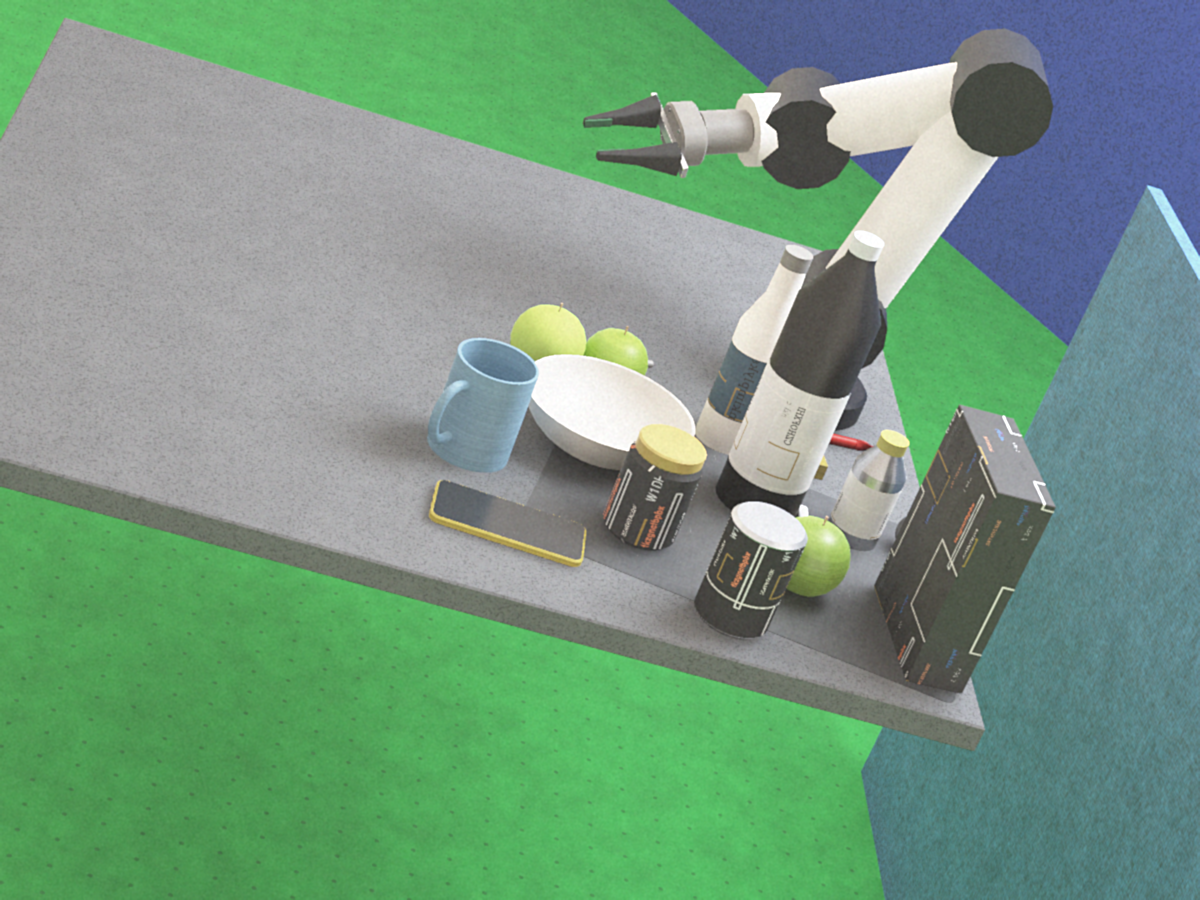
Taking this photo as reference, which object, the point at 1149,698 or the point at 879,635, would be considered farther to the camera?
the point at 1149,698

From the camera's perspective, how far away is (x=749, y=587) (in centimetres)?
216.8

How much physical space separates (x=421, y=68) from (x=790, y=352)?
3191mm

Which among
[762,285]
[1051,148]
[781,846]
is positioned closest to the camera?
[762,285]

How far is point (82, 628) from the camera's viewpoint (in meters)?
3.191

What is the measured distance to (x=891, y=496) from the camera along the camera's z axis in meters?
2.398

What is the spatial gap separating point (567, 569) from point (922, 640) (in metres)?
0.338

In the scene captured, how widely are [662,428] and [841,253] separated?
422 mm

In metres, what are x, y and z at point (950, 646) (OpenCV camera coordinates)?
(0.327, 0.183, 2.220)

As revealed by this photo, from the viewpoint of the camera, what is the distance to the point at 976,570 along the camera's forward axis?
2178 mm

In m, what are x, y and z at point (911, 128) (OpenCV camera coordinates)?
(0.332, -0.343, 2.533)

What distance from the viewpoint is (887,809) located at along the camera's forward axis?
11.040 ft

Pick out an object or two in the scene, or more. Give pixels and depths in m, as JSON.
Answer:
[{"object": "bottle", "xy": [806, 383], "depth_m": 2.327}, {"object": "mug", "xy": [482, 405], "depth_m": 2.267}]

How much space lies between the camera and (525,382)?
227.0 cm

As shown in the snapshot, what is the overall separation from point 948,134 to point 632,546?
1.910 ft

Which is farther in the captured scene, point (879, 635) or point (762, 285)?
point (762, 285)

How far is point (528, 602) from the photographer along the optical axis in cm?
213.7

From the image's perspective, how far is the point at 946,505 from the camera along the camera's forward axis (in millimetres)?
2242
